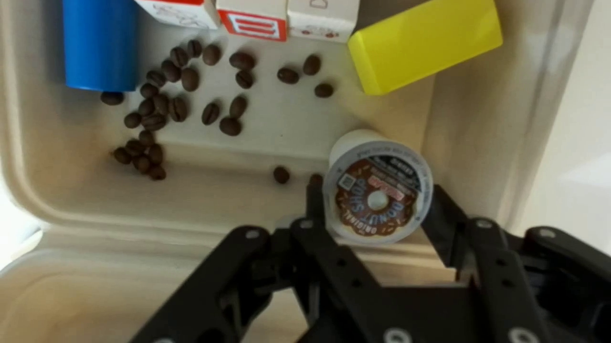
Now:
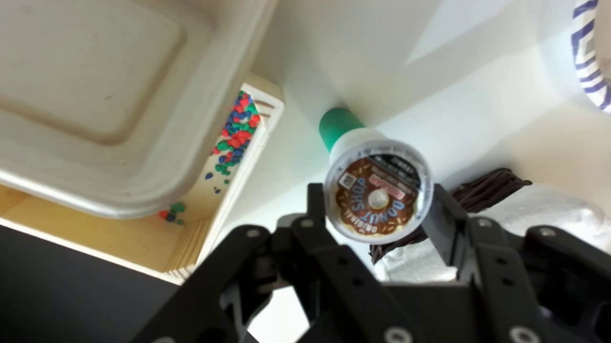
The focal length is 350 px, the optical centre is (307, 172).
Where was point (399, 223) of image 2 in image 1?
moved
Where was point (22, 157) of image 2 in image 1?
out of view
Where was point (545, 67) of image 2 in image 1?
out of view
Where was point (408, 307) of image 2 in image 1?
on the gripper
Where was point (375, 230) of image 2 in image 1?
moved
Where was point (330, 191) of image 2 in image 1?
moved
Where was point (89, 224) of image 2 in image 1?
out of view
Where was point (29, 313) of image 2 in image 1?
out of view
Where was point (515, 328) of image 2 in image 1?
on the gripper
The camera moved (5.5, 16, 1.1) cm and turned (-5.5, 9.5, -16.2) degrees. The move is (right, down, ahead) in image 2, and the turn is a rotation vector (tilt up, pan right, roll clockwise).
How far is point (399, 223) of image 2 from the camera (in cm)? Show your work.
Match in image 1: it moved, so can't triangulate
Estimated depth ≈ 16.2 cm
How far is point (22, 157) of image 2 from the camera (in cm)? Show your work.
Match in image 1: out of view, so can't triangulate
Estimated depth ≈ 10.6 cm
